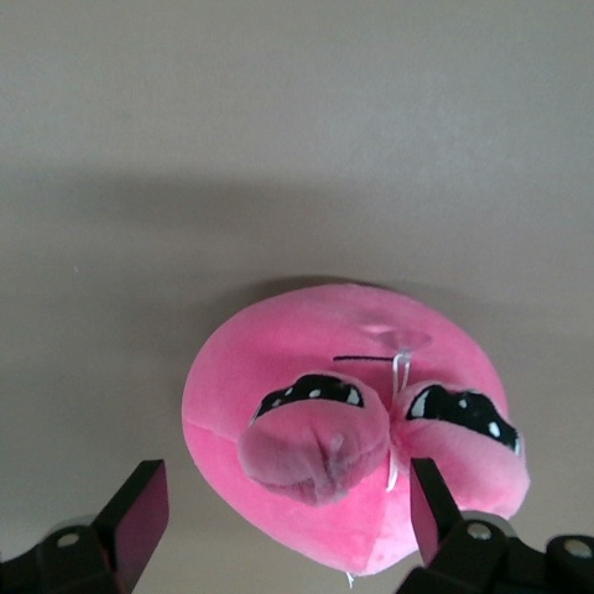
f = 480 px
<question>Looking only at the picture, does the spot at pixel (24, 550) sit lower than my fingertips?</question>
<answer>yes</answer>
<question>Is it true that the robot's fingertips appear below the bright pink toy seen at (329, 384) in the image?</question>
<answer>yes</answer>
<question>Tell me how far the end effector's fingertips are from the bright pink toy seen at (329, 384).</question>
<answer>about 53 millimeters</answer>
